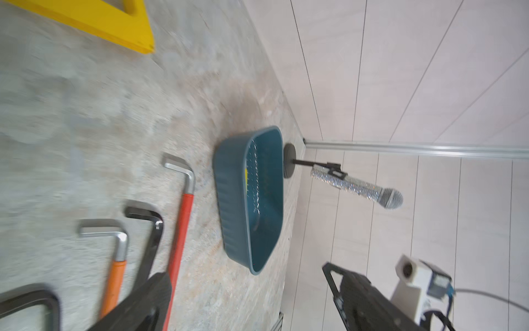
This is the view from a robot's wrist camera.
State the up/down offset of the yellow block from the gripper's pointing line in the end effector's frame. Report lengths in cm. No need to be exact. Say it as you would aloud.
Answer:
twelve centimetres up
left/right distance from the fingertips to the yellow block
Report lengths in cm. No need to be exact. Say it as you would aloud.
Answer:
twelve centimetres left
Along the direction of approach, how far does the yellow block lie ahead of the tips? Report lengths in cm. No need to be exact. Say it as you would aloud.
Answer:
eleven centimetres
